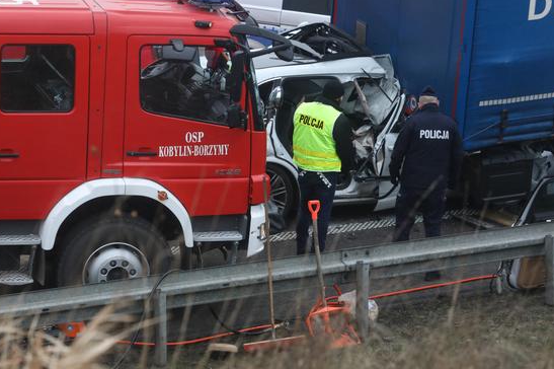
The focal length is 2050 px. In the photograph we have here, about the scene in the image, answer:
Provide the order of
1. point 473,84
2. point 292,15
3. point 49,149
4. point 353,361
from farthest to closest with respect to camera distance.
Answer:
1. point 292,15
2. point 473,84
3. point 49,149
4. point 353,361

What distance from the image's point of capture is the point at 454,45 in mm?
19113

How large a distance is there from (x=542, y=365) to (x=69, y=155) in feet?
16.0

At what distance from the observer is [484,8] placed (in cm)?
1869

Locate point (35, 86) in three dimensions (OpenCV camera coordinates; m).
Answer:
(-1.66, -0.68, 14.16)

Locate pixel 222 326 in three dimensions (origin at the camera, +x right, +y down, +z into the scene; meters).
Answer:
(-0.41, 1.06, 15.28)

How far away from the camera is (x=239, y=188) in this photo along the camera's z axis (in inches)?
606

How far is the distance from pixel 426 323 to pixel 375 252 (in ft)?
2.60

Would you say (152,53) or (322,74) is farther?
(322,74)

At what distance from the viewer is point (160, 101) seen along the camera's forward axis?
1477cm

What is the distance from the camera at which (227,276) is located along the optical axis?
1383 cm

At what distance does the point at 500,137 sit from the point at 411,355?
9.20 meters

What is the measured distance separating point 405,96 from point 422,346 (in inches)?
384

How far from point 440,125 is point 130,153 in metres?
3.38

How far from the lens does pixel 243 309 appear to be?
15926 mm

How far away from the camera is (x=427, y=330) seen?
13158mm

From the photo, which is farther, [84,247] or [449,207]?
[449,207]

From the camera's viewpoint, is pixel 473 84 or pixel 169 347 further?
pixel 473 84

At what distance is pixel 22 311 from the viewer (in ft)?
41.3

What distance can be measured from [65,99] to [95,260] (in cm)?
125

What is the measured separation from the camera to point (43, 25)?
46.1 feet

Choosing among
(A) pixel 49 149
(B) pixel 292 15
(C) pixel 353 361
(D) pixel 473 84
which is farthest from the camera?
(B) pixel 292 15

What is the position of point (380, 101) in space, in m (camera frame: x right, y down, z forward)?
(1.04, -0.83, 20.70)
